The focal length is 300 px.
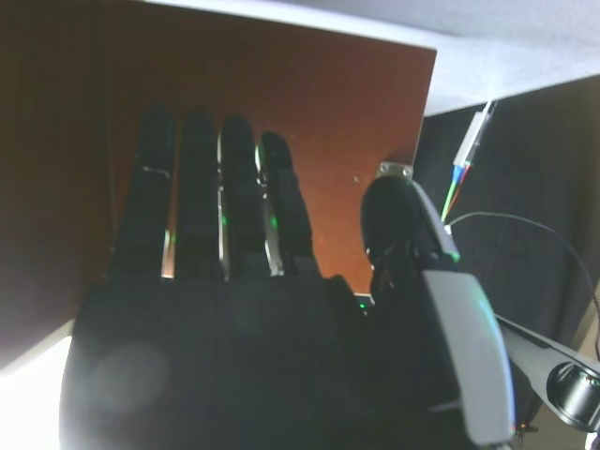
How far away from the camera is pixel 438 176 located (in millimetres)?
816

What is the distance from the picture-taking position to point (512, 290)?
0.958 meters

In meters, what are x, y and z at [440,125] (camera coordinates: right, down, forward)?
(0.379, -0.323, 0.812)

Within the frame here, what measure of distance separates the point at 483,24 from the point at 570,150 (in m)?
1.011

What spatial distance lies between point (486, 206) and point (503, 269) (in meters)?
0.219

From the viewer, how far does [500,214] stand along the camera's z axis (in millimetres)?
894

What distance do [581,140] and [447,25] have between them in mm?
1055

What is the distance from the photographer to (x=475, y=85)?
389 mm

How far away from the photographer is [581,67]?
263 mm

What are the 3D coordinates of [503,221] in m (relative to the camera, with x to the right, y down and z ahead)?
(0.629, -0.065, 0.916)

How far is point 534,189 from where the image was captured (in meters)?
0.912

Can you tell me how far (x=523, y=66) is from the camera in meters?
0.286

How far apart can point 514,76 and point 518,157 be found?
70.8 centimetres

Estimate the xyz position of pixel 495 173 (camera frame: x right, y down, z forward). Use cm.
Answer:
(58.2, -20.7, 88.4)

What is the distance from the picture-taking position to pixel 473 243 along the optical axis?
0.912 metres

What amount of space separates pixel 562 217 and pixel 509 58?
95.3cm

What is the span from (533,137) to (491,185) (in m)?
0.202

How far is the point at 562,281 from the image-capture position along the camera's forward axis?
0.989 metres
